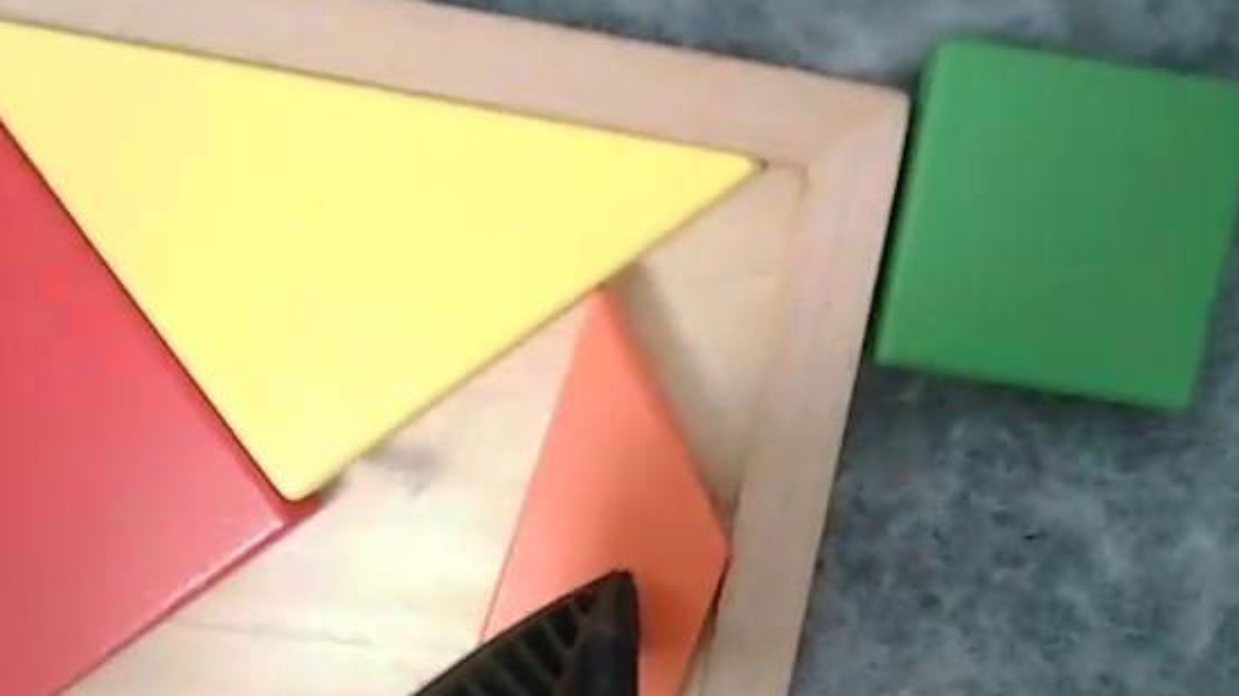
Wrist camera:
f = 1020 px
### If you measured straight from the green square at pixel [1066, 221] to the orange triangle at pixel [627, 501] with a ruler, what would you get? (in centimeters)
6.3 cm

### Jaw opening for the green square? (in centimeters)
3.6 cm

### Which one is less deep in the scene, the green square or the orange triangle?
the green square

